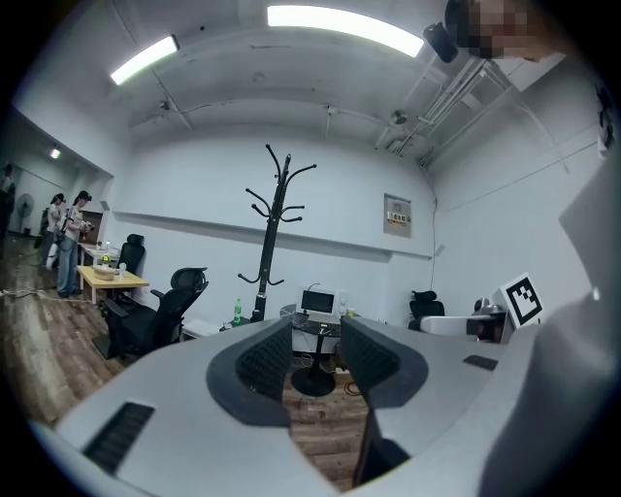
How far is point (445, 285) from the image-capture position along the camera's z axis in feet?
4.751

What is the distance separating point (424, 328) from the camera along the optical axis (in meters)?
0.142

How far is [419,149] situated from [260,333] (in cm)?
280.5

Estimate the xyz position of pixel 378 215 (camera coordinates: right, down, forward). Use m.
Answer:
(0.815, -0.382, 1.709)

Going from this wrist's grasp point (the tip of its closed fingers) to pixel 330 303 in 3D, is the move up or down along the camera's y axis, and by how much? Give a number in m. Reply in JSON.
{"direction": "down", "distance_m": 0.429}

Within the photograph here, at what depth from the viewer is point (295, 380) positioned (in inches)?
44.06

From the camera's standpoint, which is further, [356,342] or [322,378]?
[322,378]

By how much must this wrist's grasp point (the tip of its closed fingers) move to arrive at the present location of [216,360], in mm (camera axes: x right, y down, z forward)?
(-49, -5, -64)

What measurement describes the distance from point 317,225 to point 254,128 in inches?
70.00

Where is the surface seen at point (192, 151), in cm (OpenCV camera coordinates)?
(-182.3, -143.7, 160.8)

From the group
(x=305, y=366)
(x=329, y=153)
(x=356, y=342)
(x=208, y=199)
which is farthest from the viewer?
(x=329, y=153)

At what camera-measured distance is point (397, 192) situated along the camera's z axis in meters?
1.791

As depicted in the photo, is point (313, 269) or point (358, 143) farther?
point (358, 143)

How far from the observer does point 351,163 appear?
177.7cm

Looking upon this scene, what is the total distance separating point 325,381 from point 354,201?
199.6cm

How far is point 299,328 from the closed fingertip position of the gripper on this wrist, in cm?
96.9

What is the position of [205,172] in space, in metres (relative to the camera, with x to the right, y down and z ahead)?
(-1.456, -1.006, 1.588)

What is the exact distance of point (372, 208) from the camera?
1713 mm

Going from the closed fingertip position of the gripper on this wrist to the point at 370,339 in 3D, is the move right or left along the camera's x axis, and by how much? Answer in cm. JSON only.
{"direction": "right", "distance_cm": 2.3}

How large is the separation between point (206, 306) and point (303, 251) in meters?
1.389

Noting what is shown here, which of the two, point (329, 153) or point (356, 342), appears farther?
point (329, 153)

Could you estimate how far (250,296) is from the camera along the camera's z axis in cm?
156.3

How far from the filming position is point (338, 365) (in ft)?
4.181

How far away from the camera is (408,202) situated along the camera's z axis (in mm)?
1813

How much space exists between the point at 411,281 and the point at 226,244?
7.880ft

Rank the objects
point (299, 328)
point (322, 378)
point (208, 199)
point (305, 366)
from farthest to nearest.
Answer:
point (208, 199), point (305, 366), point (322, 378), point (299, 328)

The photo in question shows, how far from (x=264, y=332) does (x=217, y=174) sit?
2190 millimetres
